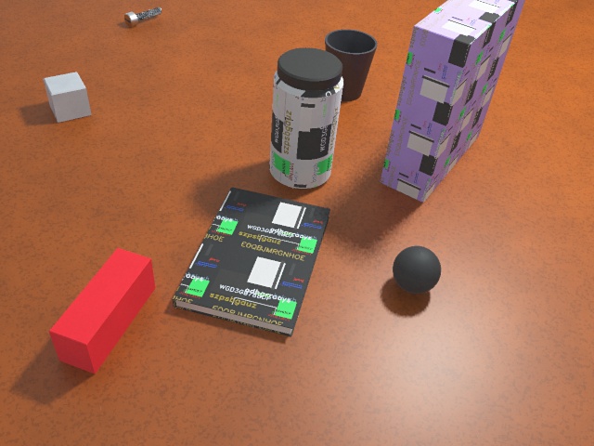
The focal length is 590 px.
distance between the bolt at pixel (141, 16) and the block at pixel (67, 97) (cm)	29.1
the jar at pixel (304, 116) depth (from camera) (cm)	63.9
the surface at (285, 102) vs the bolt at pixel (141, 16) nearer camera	surface at (285, 102)
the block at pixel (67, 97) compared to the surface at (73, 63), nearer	block at pixel (67, 97)
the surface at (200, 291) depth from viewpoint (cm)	57.6
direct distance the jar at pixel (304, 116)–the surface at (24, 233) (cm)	32.4
